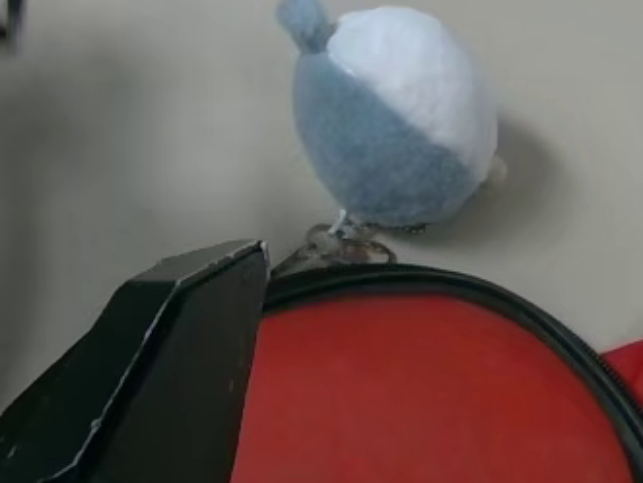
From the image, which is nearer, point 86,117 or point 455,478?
point 455,478

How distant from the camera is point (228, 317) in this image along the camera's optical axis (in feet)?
0.297

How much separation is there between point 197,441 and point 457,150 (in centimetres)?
18.6

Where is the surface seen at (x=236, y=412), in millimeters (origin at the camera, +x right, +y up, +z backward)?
(-10, -20, -94)

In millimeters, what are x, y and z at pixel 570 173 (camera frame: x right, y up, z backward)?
(96, 26, -287)

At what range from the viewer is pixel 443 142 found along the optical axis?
248 millimetres

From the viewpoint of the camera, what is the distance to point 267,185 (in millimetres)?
303

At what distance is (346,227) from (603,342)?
0.098 meters

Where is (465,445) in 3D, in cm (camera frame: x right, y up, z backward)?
(4.1, -5.8, -22.0)

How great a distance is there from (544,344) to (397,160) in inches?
2.97

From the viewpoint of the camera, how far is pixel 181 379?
0.253 feet

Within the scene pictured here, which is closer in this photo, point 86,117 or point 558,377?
point 558,377

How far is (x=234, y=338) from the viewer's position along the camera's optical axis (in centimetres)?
9.3

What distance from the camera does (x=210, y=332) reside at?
0.279 ft

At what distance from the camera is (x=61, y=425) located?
0.219 feet

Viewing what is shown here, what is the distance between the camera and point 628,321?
0.812 feet

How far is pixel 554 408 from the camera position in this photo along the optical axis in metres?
0.222

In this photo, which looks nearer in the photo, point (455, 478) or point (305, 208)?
point (455, 478)

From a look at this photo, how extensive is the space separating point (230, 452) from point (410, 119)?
171mm

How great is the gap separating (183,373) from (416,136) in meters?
0.181

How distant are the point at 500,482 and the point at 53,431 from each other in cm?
17.0
